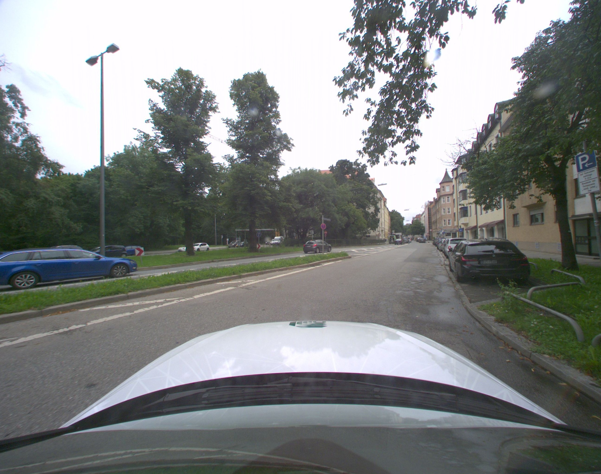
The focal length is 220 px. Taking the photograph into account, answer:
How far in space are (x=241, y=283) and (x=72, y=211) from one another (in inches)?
1631

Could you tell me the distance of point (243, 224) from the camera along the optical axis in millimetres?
24375

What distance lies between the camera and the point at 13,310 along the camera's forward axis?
4.48m

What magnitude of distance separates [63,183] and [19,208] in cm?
1490

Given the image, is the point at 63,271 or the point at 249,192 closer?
the point at 63,271

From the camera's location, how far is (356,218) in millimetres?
45980

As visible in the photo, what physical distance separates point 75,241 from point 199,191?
1098 inches

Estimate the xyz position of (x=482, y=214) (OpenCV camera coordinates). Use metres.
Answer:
(26.93, -3.16, 34.11)

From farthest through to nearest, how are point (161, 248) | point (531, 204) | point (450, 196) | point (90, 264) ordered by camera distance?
point (450, 196), point (161, 248), point (531, 204), point (90, 264)

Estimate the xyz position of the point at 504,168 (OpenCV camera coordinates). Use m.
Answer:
(7.01, -2.31, 7.87)

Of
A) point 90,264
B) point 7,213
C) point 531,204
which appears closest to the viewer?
point 90,264

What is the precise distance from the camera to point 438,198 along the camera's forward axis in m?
79.3

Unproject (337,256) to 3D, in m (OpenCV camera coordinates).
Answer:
(2.33, 1.46, 16.17)

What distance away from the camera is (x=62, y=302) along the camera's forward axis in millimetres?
5055

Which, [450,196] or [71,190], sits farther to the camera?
[450,196]

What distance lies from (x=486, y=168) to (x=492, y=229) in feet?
98.0

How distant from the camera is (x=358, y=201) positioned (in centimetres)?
5468

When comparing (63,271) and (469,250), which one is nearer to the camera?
(469,250)

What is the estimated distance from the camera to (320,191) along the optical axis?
37238mm

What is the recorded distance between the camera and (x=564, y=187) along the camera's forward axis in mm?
15087

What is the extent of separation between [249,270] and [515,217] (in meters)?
27.6

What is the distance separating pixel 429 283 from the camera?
24.4 feet

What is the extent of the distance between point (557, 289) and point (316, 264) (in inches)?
376
